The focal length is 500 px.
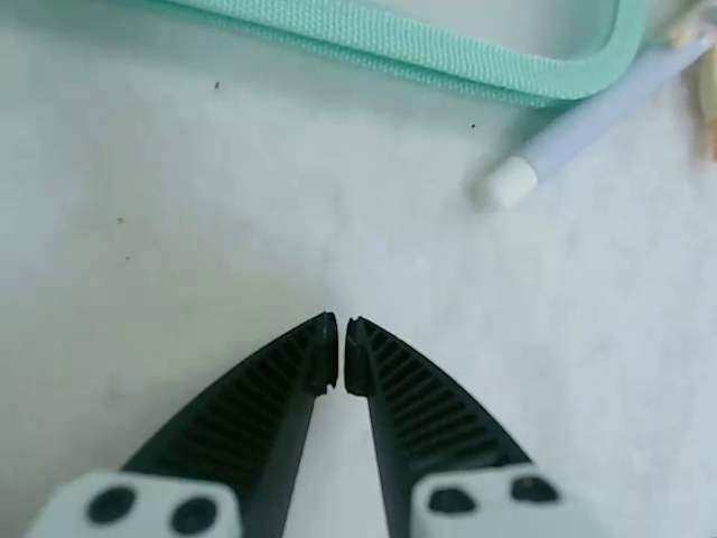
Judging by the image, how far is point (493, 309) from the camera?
0.479 feet

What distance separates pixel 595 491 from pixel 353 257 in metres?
0.098

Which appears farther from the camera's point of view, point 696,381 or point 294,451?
point 696,381

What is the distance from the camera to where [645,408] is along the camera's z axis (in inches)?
5.83

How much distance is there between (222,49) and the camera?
0.151 m

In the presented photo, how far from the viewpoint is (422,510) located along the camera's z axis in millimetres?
74

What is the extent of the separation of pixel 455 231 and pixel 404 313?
2.8cm

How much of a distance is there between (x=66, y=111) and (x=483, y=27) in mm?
126

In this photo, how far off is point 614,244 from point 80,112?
0.527 feet

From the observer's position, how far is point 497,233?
5.84 inches

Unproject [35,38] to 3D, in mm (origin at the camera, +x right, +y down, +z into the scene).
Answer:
(-99, -68, 149)

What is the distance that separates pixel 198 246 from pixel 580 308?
112 millimetres

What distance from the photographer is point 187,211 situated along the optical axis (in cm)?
14.6

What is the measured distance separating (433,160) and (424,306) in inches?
1.71

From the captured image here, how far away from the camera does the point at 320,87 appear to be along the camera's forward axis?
0.151 meters

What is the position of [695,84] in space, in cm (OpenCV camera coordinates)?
(9.9, -5.6, 15.4)

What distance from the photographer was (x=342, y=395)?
0.143 m

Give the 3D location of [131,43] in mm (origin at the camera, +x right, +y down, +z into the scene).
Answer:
(-70, -67, 150)

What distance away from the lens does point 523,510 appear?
0.242 feet
